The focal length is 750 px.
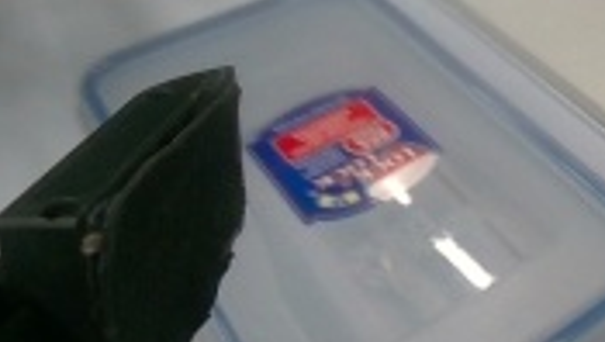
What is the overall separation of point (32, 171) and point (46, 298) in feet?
0.972

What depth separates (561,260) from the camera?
0.207 metres

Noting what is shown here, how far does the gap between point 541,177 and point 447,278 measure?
0.048m

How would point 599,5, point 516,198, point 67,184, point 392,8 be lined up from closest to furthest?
point 67,184 → point 516,198 → point 392,8 → point 599,5

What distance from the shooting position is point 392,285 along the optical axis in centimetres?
20.9

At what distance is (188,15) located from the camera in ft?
1.403

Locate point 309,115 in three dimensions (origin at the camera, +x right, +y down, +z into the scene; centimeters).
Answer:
(0.3, -1.9, 25.9)

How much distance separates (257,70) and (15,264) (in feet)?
0.707

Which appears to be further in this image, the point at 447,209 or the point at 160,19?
the point at 160,19

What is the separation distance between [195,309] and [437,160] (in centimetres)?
15.8

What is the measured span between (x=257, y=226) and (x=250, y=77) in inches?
2.76

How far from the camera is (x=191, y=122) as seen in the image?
85 millimetres

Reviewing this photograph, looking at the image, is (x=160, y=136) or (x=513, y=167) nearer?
(x=160, y=136)

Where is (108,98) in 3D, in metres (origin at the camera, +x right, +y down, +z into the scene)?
(-0.067, -0.027, 0.282)

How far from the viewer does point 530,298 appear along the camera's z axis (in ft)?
0.658

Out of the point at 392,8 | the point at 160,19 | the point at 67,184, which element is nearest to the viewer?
the point at 67,184

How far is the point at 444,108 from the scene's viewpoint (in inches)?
10.03

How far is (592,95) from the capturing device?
1.077ft

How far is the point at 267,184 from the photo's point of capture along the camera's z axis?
24.0 cm

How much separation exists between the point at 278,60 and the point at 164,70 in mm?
42

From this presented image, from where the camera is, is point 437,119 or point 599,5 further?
point 599,5

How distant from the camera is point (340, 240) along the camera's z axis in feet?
0.727

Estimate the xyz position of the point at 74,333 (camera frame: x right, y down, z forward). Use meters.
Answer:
(-0.019, 0.014, 0.073)
